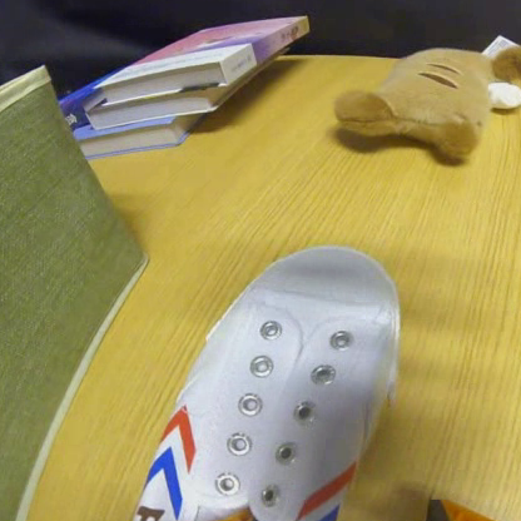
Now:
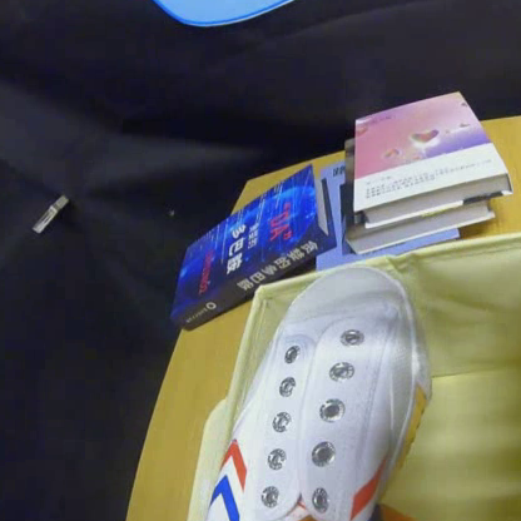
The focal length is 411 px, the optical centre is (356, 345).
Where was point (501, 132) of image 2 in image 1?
[343, 64]
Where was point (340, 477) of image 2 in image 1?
moved
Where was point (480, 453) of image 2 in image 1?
hidden
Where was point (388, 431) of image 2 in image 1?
moved
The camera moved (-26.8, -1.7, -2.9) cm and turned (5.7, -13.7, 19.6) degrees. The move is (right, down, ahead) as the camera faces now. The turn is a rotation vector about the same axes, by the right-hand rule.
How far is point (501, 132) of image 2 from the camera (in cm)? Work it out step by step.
Match in image 1: (343, 64)
Lens distortion: too large to triangulate
Depth by eye ≈ 54.1 cm
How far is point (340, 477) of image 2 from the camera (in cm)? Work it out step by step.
Match in image 1: it moved, so can't triangulate
Depth by eye ≈ 13.2 cm
